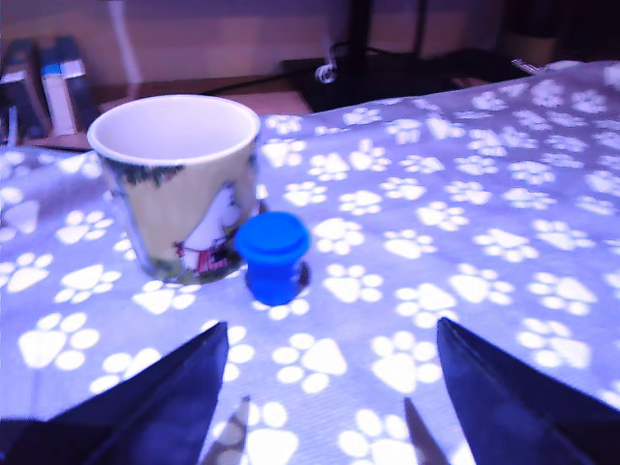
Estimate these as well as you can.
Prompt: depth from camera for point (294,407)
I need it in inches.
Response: About 7.3 in

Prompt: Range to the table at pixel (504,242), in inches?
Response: About 11.0 in

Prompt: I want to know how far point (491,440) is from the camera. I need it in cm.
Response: About 9.4 cm

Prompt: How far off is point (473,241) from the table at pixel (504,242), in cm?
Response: About 1.9 cm

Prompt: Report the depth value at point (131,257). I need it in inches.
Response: About 10.2 in

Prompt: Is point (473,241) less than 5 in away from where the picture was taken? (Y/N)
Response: N

